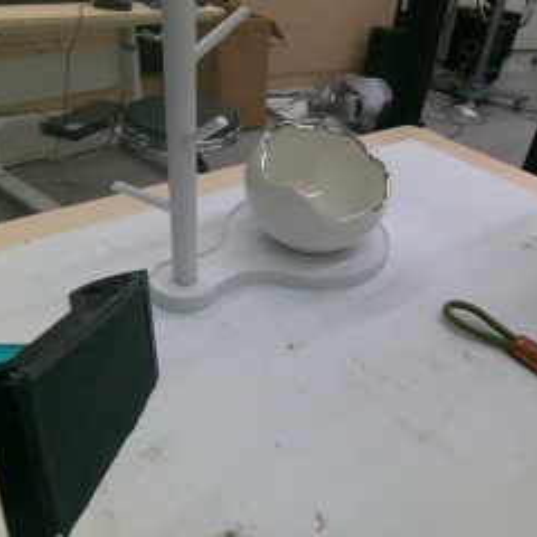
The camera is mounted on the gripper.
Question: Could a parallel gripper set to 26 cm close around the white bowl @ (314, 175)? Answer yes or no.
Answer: Yes

